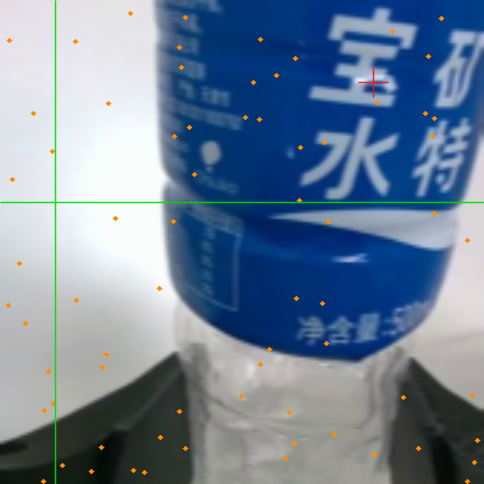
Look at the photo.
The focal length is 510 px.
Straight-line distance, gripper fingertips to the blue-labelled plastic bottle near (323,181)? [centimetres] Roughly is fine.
8
